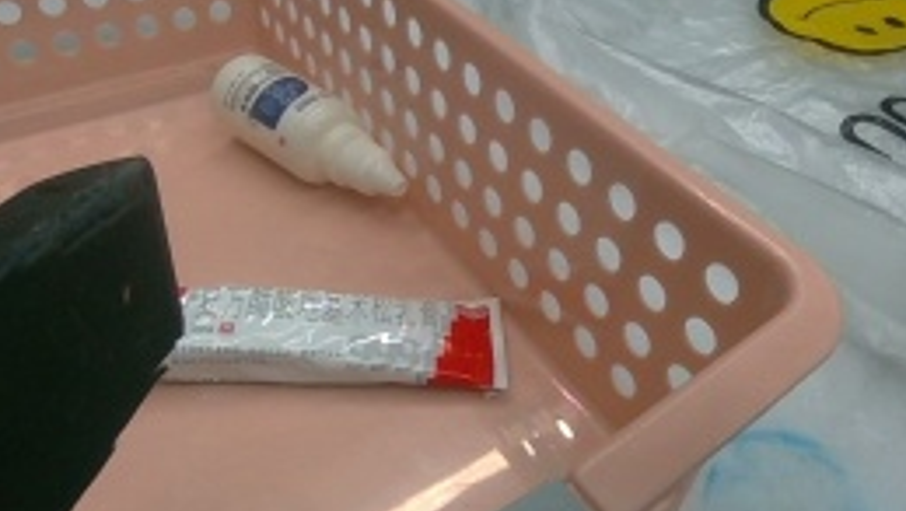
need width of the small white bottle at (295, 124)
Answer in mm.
about 29 millimetres
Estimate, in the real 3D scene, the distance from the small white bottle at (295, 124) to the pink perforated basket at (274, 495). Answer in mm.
about 123 millimetres
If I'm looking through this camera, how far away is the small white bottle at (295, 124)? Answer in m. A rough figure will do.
about 0.25 metres
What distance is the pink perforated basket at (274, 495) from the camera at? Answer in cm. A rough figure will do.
about 18 centimetres
